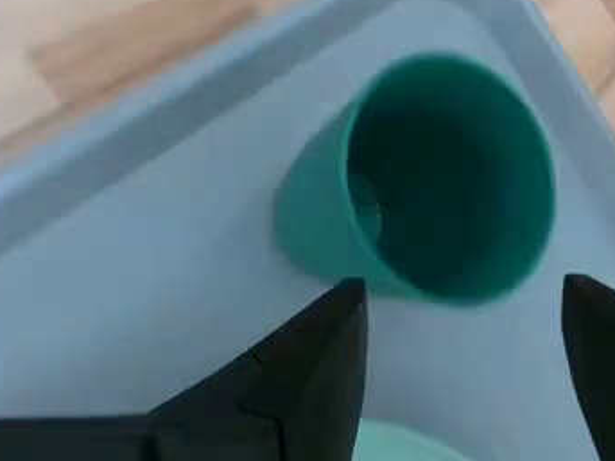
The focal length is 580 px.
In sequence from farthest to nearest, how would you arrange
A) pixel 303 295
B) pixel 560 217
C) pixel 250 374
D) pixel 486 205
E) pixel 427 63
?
1. pixel 560 217
2. pixel 303 295
3. pixel 486 205
4. pixel 427 63
5. pixel 250 374

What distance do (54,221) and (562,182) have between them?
0.848 ft

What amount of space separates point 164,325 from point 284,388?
0.181 meters

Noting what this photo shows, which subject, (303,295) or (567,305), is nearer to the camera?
(567,305)

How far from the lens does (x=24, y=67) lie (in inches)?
9.26

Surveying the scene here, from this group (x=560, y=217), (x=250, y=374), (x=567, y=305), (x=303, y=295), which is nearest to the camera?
(x=250, y=374)

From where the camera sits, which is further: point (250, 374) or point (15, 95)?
point (15, 95)

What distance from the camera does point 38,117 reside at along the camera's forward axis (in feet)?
0.771

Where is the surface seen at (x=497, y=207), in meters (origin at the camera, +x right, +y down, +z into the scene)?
(0.069, -0.008, 0.204)

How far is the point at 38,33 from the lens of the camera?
0.238 m

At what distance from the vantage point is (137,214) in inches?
9.49

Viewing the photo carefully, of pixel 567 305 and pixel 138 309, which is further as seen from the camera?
pixel 138 309

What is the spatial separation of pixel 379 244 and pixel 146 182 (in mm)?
105

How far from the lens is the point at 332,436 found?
8.0 cm

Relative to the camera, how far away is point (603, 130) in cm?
31.6

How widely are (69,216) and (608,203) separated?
11.32 inches

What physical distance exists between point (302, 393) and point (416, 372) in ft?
0.727

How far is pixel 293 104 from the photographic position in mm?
269

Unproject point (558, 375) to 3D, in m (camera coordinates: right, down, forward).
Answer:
(0.138, 0.081, 0.305)

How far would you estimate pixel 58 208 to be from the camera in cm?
22.9

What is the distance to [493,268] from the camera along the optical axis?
19.2 centimetres

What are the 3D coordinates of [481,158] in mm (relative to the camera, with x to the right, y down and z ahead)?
(65, -27, 208)

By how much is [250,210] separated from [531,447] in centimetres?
19.0
